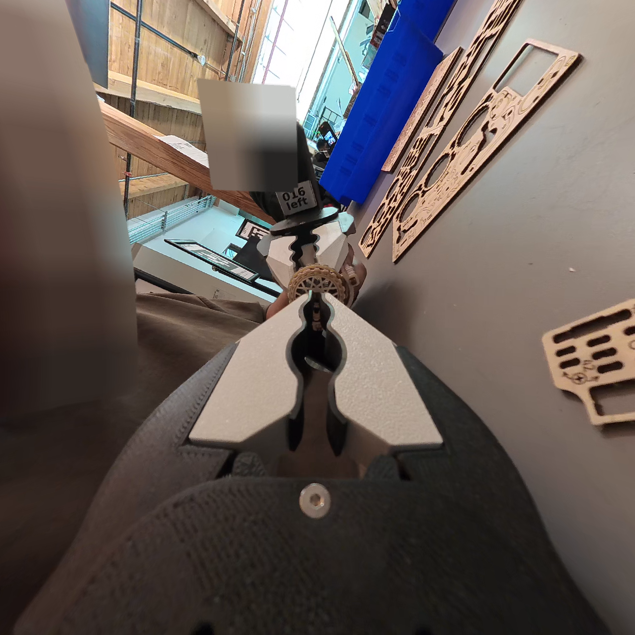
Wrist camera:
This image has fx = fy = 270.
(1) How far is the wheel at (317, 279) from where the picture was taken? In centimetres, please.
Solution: 16.1 centimetres from the camera.
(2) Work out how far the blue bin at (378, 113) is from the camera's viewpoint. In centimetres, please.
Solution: Close to 48.2 centimetres.
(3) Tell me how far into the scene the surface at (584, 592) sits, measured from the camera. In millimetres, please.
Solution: About 66 millimetres from the camera.
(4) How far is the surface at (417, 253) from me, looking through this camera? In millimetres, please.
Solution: 231 millimetres, roughly.
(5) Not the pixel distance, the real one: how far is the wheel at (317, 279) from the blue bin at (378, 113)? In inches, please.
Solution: I'd say 19.1 inches.
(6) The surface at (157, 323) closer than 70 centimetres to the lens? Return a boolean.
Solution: True
